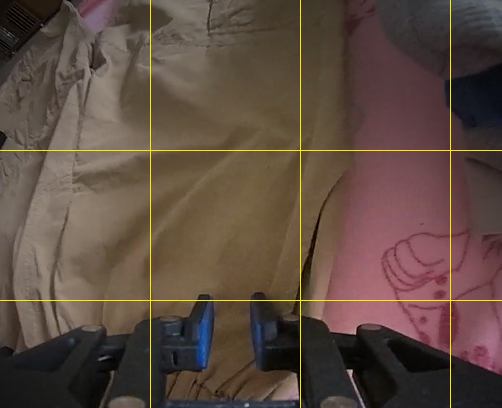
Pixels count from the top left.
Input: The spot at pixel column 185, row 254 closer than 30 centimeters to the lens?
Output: yes
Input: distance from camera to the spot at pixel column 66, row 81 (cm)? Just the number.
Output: 33.3
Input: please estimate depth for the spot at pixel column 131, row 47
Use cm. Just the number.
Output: 30.3
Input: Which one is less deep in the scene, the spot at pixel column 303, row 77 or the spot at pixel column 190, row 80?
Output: spot at pixel column 303, row 77
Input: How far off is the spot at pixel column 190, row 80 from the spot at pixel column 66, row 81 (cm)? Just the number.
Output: 18.4
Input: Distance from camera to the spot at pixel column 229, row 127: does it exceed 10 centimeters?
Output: yes
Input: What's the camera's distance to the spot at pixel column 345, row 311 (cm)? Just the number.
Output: 15.8
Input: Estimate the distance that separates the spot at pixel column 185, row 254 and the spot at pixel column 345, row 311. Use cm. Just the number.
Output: 9.0
